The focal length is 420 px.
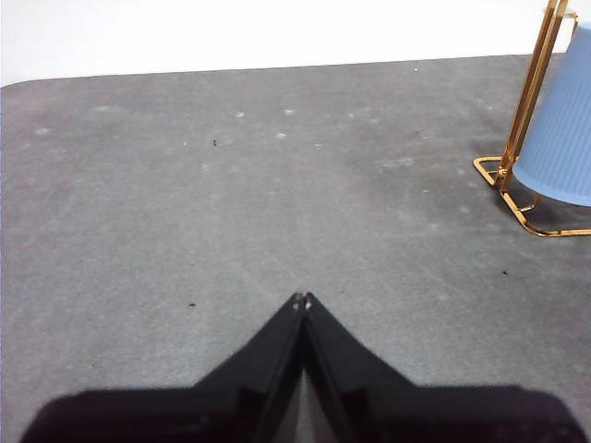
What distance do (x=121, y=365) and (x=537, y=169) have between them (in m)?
0.308

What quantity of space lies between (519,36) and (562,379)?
0.655 meters

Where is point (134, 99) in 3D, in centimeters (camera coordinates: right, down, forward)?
(-23.1, -16.9, 58.0)

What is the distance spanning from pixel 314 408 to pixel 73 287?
0.253 metres

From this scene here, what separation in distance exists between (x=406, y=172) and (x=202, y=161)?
8.19 inches

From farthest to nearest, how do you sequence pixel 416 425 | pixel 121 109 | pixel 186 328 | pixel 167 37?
pixel 167 37, pixel 121 109, pixel 186 328, pixel 416 425

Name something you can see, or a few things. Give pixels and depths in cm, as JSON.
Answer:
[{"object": "cup", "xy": [562, 137], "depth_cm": 28.8}, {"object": "rack", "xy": [526, 102], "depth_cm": 34.0}]

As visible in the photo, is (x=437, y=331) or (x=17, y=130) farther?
(x=17, y=130)

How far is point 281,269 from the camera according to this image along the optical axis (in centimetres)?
30.7

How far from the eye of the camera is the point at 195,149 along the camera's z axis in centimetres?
45.9

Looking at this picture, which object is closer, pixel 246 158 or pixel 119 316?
pixel 119 316

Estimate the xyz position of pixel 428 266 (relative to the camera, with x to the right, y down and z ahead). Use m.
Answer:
(0.092, 0.032, 0.307)

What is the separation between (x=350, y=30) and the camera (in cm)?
67.4

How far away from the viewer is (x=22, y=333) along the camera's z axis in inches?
10.40

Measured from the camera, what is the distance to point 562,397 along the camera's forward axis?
22.4 cm

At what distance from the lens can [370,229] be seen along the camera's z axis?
1.125 ft

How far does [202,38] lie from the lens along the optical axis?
0.659m

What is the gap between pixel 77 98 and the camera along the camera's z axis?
58.8 centimetres
